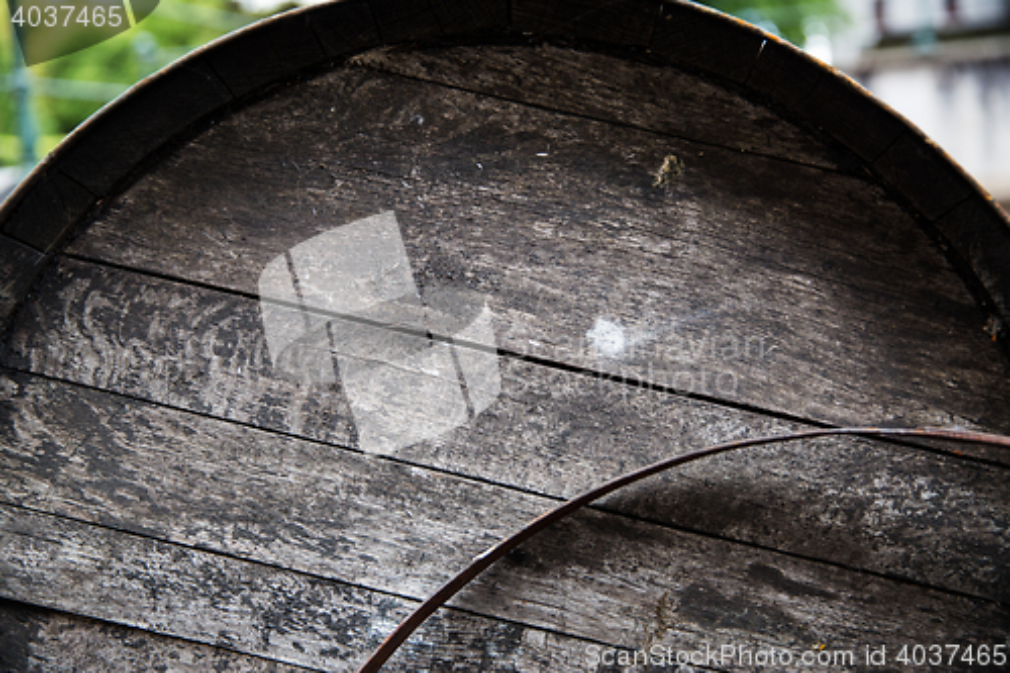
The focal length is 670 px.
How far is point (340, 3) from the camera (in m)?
0.405
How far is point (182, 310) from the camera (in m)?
0.441
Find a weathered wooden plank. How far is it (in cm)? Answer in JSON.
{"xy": [611, 93], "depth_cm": 43.0}
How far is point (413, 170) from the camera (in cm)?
43.8
